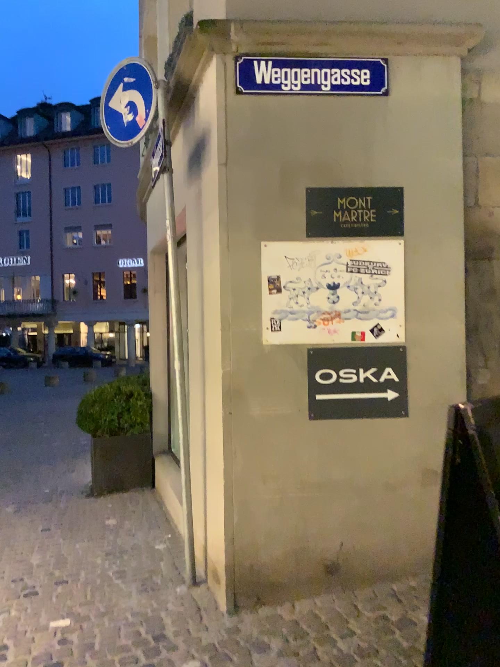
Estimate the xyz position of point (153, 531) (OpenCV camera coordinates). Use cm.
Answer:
(-76, 165, 443)

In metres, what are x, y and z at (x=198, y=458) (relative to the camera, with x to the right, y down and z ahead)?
(-0.30, 0.77, 3.23)

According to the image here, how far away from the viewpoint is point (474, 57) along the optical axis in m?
3.24

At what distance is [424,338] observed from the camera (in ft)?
10.1

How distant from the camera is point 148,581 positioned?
11.5 ft

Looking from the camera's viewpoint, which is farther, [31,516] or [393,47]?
[31,516]

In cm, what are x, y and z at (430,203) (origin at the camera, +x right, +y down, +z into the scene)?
(101, -69, 310)

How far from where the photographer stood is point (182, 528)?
355 cm

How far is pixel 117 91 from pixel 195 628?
3176 mm

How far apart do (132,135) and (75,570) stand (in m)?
2.93

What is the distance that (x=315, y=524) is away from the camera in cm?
304

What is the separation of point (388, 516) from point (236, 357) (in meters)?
1.22

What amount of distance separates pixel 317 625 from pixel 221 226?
6.85ft

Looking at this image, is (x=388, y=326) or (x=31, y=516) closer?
(x=388, y=326)

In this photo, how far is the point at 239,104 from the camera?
3027mm

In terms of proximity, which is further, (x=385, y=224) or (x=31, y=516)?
(x=31, y=516)

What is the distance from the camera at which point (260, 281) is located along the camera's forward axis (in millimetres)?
3027

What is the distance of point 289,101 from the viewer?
3043mm

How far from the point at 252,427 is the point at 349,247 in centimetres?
113

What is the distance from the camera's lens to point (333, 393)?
305 cm

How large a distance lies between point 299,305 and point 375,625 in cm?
164
